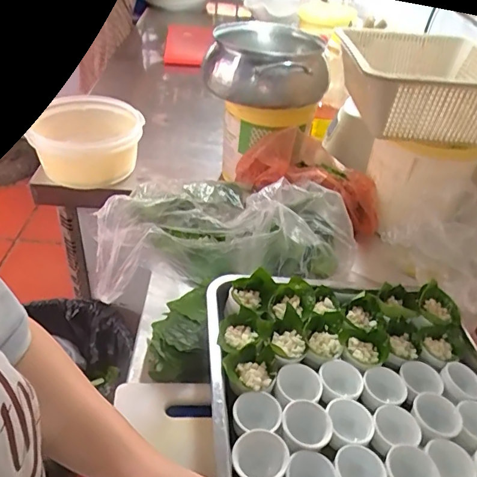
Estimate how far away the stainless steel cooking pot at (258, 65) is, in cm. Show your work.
Edge pixels: (202, 64), (327, 64)
Real size ≈ 22.4 cm
Size in the image = 327 − 202 = 125 px
Focal length ≈ 460 px
Depth = focal length × real size ÷ size in the image = 460 × 22.4 ÷ 125 = 82.4 cm
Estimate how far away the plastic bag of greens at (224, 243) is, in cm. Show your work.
Edge pixels: (96, 252), (351, 224)
Real size ≈ 37.9 cm
Size in the image = √((351 − 96)² + (252 − 224)²) = 257 px
Depth = focal length × real size ÷ size in the image = 460 × 37.9 ÷ 257 = 67.8 cm
